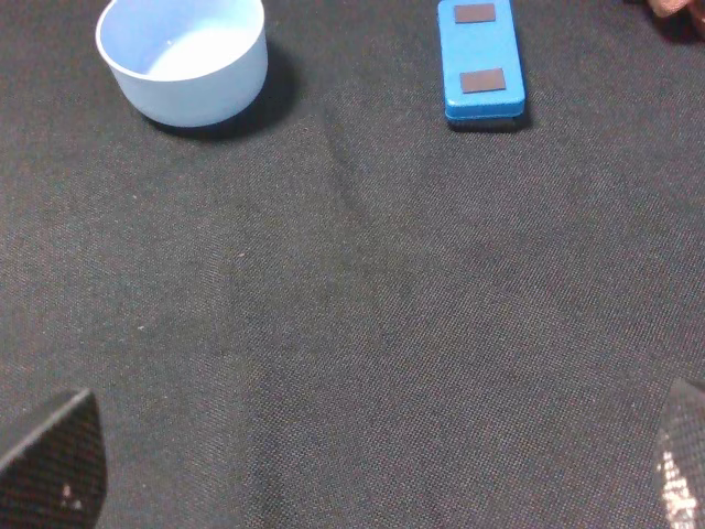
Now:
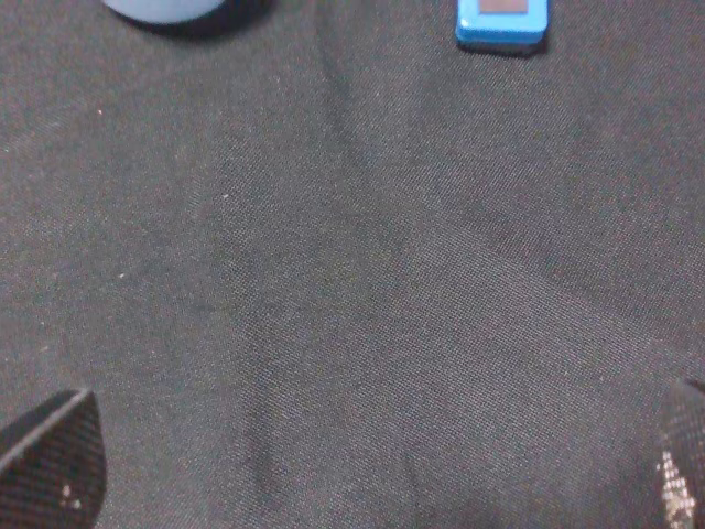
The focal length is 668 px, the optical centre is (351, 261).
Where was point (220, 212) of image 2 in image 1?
[236, 269]
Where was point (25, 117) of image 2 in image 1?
[70, 205]
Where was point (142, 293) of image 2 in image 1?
[159, 343]
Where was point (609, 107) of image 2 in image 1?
[597, 164]
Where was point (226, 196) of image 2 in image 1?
[242, 256]
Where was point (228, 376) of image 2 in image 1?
[239, 416]
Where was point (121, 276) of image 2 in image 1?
[141, 327]
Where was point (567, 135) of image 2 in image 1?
[561, 188]
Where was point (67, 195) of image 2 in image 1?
[99, 263]
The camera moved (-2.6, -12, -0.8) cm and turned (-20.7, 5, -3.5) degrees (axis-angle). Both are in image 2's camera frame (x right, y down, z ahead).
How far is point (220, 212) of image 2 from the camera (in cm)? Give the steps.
Match in image 1: (236, 269)
Lens distortion: small
Corrected for the turn = (236, 269) rotated by (20.7, -5, 3.5) degrees = (172, 5)
Shift in y = 5 - 212 = -207 px
Pixels from centre = 5 - 261 = -256 px
Depth = (focal length * move down - pixels from centre * move ahead) / shift = (668 * (-12) - (-256) * (-0.8)) / (-207) = (-8016 - 204.8) / (-207) = -8220.8 / (-207) = 39.7 cm
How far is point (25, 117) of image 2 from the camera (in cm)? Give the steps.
Match in image 1: (70, 205)
Lens distortion: small
Corrected for the turn = (70, 205) rotated by (20.7, -5, 3.5) degrees = (-26, -89)
Shift in y = -89 - 117 = -206 px
Pixels from centre = -89 - 261 = -350 px
Depth = (focal length * move down - pixels from centre * move ahead) / shift = (668 * (-12) - (-350) * (-0.8)) / (-206) = (-8016 - 280) / (-206) = -8296 / (-206) = 40.3 cm
